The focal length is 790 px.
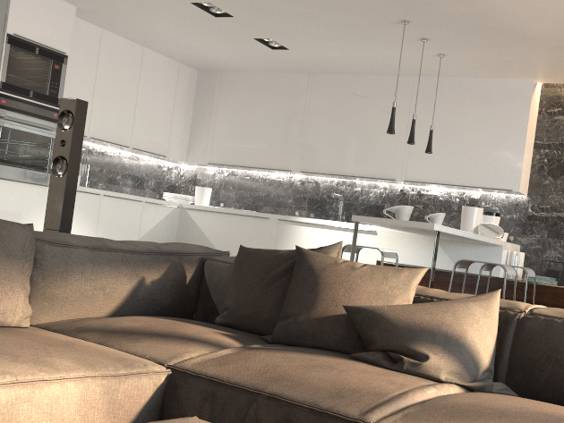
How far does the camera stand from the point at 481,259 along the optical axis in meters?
6.79

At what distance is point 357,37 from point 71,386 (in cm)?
505

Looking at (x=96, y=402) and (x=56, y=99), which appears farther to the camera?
(x=56, y=99)

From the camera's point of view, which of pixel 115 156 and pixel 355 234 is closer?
pixel 355 234

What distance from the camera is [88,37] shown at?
7.29 meters

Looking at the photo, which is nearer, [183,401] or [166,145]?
[183,401]

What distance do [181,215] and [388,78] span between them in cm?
257

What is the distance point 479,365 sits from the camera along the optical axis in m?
2.28

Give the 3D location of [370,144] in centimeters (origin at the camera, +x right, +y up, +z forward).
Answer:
(87, 66, 777)

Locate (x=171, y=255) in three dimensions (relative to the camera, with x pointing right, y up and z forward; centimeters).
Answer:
(-45, -18, 322)

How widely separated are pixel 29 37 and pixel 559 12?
4.02 metres

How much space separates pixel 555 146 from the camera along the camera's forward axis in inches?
286

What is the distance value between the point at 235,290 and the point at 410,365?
910 mm

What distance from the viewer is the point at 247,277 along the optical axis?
2.94 meters

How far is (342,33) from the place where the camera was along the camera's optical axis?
21.2ft

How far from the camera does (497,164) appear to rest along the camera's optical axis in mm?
7156

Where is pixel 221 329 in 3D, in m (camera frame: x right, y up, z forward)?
(-0.21, -0.41, 2.71)

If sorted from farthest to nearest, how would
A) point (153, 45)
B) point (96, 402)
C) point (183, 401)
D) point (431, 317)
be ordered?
point (153, 45), point (431, 317), point (183, 401), point (96, 402)

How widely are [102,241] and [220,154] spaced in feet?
18.5

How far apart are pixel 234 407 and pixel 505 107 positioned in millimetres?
5747

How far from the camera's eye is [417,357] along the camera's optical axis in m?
2.24

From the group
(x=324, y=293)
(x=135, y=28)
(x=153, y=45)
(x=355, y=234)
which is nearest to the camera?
(x=324, y=293)

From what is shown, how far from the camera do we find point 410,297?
2623mm
